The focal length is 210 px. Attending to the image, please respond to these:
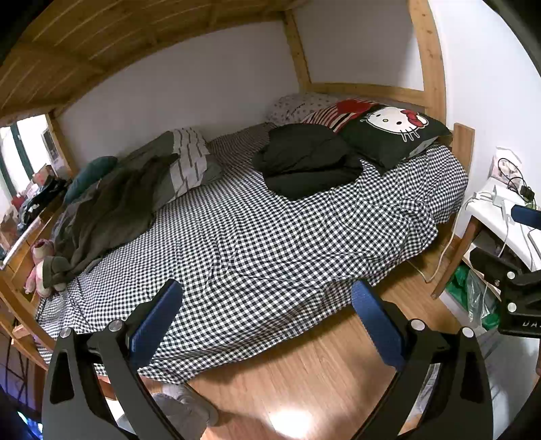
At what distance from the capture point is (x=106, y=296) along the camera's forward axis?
50.4 centimetres

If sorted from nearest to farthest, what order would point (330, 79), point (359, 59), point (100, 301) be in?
1. point (100, 301)
2. point (359, 59)
3. point (330, 79)

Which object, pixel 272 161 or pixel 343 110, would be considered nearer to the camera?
pixel 272 161

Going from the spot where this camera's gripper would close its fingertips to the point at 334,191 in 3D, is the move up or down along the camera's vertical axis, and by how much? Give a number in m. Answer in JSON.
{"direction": "up", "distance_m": 0.138}

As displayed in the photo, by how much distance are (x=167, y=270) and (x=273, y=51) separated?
1770 mm

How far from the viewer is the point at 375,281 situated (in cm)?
58.8

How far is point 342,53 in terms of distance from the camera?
3.099ft

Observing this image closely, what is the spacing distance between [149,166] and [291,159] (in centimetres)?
73.2

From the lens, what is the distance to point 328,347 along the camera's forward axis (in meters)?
0.736

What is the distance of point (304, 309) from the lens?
20.31 inches

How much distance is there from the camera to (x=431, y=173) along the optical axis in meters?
0.595

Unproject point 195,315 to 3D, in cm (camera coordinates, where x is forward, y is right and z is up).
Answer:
(47.6, -18.7, -23.1)

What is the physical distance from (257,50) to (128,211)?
1.530 m

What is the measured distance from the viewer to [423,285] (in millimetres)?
782

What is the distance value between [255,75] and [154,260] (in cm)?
156.0

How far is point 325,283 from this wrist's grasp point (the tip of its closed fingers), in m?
0.388

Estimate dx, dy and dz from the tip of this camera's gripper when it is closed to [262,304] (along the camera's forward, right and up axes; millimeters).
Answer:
(351, -15, -159)

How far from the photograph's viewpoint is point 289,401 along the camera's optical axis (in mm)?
591

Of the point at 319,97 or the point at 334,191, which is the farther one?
the point at 319,97

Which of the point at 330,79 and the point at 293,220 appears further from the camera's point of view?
the point at 330,79

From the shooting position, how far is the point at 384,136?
0.645m

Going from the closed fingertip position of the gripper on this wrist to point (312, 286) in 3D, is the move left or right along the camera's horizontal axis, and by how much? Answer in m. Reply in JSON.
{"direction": "right", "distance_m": 0.104}

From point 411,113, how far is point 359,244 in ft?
2.126

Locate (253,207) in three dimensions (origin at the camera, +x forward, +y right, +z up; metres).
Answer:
(0.666, -0.049, 0.055)

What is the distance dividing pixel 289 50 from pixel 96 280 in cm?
205.3

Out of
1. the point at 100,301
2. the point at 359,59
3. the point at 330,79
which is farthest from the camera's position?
the point at 330,79

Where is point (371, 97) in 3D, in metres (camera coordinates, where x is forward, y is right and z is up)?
(0.959, 0.607, 0.754)
